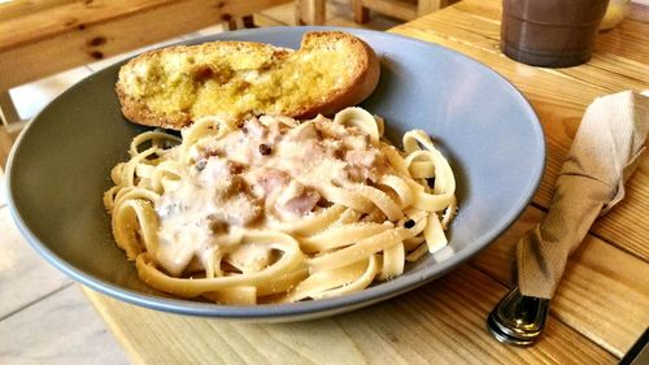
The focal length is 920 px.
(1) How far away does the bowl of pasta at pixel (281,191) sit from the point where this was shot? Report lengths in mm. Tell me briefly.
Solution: Roughly 435 mm from the viewpoint.
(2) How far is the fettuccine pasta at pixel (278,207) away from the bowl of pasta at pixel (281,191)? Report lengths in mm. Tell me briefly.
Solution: Approximately 7 mm.
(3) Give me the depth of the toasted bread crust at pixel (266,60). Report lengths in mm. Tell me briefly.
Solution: The camera is 556 mm from the toasted bread crust at pixel (266,60).
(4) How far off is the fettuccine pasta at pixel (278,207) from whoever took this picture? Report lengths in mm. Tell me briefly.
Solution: It's about 434 mm away.
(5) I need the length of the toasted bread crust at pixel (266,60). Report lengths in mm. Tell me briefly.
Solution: About 152 mm, I think.
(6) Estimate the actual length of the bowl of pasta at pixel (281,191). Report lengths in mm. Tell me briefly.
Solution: I'd say 257 mm.
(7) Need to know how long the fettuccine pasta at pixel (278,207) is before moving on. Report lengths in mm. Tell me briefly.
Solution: It's 165 mm long.
